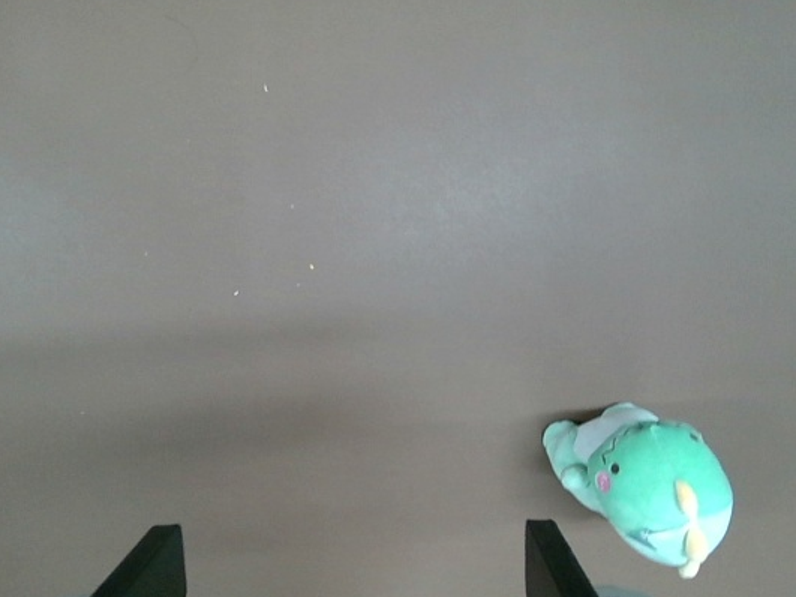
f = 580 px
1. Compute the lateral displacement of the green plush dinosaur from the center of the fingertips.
Right by 205 mm
